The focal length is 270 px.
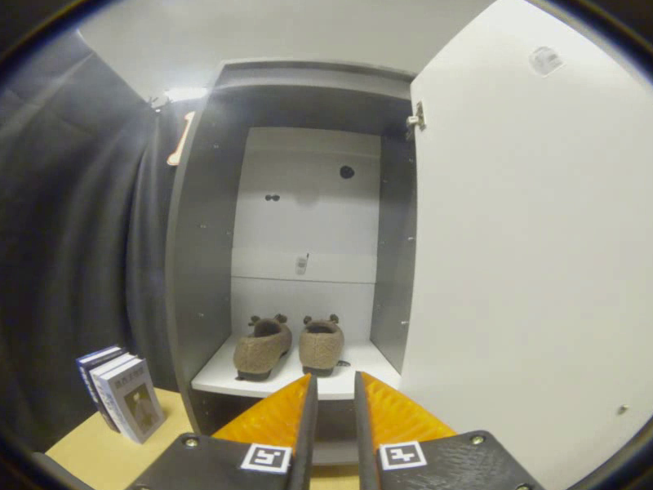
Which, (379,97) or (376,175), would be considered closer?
(379,97)

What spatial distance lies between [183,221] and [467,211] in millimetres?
346

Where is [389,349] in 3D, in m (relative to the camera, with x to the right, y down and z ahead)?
(0.124, 0.234, 0.479)

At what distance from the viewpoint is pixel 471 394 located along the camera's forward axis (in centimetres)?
19.8

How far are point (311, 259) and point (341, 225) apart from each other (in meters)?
0.117

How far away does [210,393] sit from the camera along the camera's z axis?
15.01 inches

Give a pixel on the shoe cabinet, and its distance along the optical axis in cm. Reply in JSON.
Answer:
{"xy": [202, 293], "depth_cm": 40.3}

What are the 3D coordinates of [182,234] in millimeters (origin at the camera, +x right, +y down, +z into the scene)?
(-194, -20, 325)

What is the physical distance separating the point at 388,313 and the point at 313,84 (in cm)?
51.8

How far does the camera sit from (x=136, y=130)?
778 mm

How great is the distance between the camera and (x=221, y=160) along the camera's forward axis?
45.9 cm

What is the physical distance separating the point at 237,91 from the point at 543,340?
562 millimetres

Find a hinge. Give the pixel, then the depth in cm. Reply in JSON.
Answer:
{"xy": [416, 118], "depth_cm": 36.5}

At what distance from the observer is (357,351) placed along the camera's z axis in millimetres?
526

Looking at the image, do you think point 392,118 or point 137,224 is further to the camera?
point 137,224

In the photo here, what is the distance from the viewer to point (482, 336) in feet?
0.676

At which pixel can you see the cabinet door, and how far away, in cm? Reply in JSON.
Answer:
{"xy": [544, 277], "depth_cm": 14.7}

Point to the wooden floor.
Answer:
[104,456]

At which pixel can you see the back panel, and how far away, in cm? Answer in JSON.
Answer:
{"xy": [304, 211], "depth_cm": 63.5}

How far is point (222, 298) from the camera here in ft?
1.701

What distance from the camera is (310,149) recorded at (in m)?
0.652
